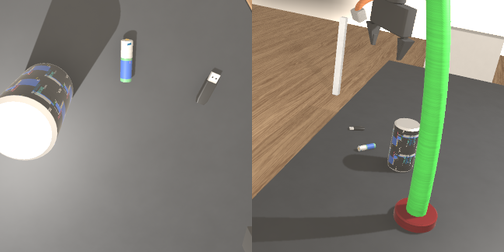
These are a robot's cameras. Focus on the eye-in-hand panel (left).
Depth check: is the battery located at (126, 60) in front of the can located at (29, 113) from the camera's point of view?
no

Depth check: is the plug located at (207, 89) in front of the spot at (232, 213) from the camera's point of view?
yes

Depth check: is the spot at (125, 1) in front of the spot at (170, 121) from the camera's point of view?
yes

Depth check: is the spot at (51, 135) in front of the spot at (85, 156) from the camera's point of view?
yes

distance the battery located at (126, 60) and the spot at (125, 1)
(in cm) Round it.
7 centimeters

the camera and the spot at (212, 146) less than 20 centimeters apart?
no

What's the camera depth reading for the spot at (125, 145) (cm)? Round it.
40 centimeters

